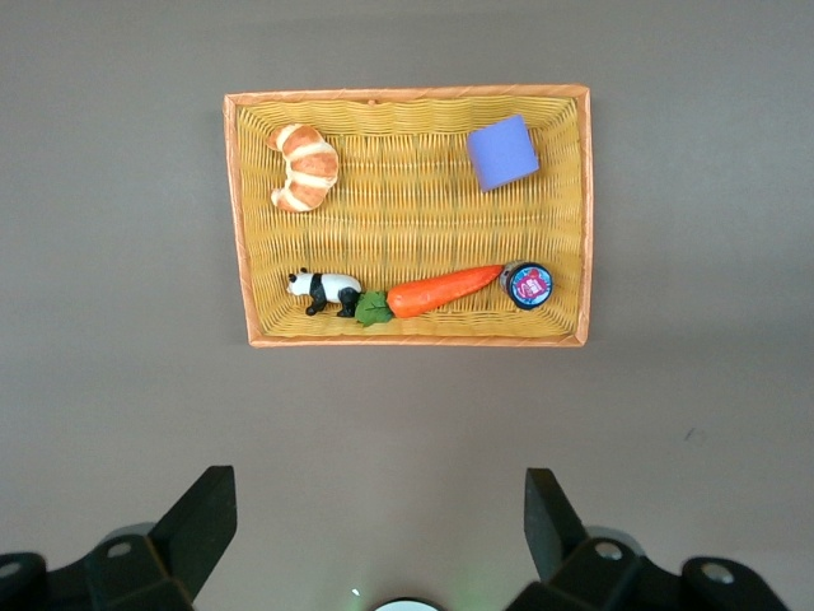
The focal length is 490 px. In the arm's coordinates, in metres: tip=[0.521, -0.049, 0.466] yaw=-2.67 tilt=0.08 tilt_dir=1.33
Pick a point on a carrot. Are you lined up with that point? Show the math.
Carrot: pixel (416, 298)
Where the gripper would land: (421, 309)
Gap right in the picture ≈ -0.006 m
Gap up in the picture ≈ 0.013 m
Picture right, in the arm's axes = (cos(yaw), sin(yaw)) = (cos(-2.67), sin(-2.67)) = (-0.891, -0.454)
Picture up, in the arm's axes = (-sin(yaw), cos(yaw)) = (0.454, -0.891)
Move = gap right · picture right + gap up · picture up = -0.006 · (-0.891, -0.454) + 0.013 · (0.454, -0.891) = (0.011, -0.009) m
Target = tip + move = (0.521, -0.049) + (0.011, -0.009) = (0.532, -0.058) m
Distance to move = √(0.011² + (-0.009)²) = 0.014 m
Lined up (within 0.02 m)? 0.014 < 0.02, so yes
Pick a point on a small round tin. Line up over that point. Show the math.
Small round tin: pixel (527, 280)
Where the gripper would land: (421, 309)
Gap right in the picture ≈ 0.116 m
Gap up in the picture ≈ 0.038 m
Picture right, in the arm's axes = (cos(yaw), sin(yaw)) = (cos(-2.67), sin(-2.67)) = (-0.891, -0.454)
Picture up, in the arm's axes = (-sin(yaw), cos(yaw)) = (0.454, -0.891)
Move = gap right · picture right + gap up · picture up = 0.116 · (-0.891, -0.454) + 0.038 · (0.454, -0.891) = (-0.086, -0.087) m
Target = tip + move = (0.521, -0.049) + (-0.086, -0.087) = (0.435, -0.136) m
Distance to move = √((-0.086)² + (-0.087)²) = 0.122 m
Lined up before the move (within 0.02 m)? 0.122 ≥ 0.02, so no
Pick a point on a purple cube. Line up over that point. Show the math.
Purple cube: pixel (501, 149)
Where the gripper would land: (421, 309)
Gap right in the picture ≈ 0.090 m
Gap up in the picture ≈ 0.176 m
Picture right, in the arm's axes = (cos(yaw), sin(yaw)) = (cos(-2.67), sin(-2.67)) = (-0.891, -0.454)
Picture up, in the arm's axes = (-sin(yaw), cos(yaw)) = (0.454, -0.891)
Move = gap right · picture right + gap up · picture up = 0.090 · (-0.891, -0.454) + 0.176 · (0.454, -0.891) = (0.000, -0.198) m
Target = tip + move = (0.521, -0.049) + (0.000, -0.198) = (0.521, -0.247) m
Distance to move = √(0.000² + (-0.198)²) = 0.198 m
Lined up before the move (within 0.02 m)? 0.198 ≥ 0.02, so no
